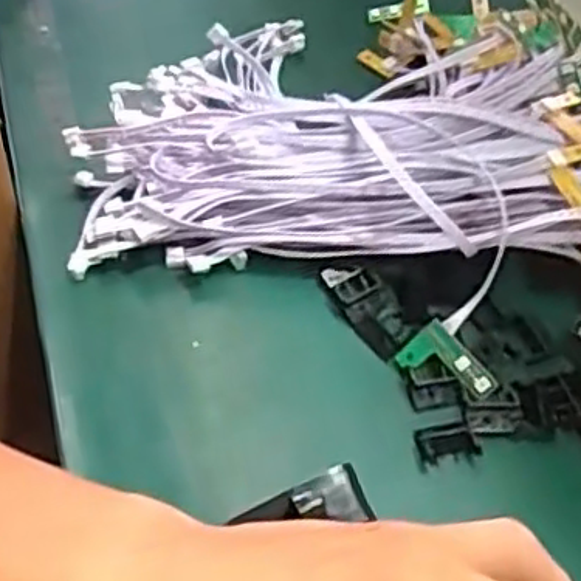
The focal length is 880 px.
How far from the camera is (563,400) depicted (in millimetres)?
428

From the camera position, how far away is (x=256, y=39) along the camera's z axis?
1.857ft

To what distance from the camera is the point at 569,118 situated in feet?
1.616

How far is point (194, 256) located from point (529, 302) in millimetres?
172

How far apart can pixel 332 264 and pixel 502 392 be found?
105mm

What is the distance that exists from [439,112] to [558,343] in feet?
0.444

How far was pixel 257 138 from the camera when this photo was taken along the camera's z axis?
47.3 cm

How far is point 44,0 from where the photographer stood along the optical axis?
603mm

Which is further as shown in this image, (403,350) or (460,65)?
(460,65)

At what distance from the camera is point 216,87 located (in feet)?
1.699

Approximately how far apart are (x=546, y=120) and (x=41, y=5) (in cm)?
35.6

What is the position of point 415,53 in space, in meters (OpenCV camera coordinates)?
(0.082, -0.154, 0.561)

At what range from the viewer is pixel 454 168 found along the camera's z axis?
1.502 ft

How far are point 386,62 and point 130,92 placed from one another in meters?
0.169

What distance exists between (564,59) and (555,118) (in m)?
0.051

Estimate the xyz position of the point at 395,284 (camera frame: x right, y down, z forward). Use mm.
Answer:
(55, -4, 472)

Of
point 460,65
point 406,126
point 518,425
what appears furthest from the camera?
point 460,65

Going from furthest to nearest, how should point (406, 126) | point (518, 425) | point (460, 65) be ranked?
point (460, 65), point (406, 126), point (518, 425)

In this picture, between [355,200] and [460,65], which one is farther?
[460,65]

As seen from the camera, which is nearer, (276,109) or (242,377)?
(242,377)

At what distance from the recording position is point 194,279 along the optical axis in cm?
47.0

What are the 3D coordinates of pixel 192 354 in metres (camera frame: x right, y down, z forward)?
(-0.049, 0.031, 0.446)

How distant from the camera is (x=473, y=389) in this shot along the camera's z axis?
43.0 centimetres
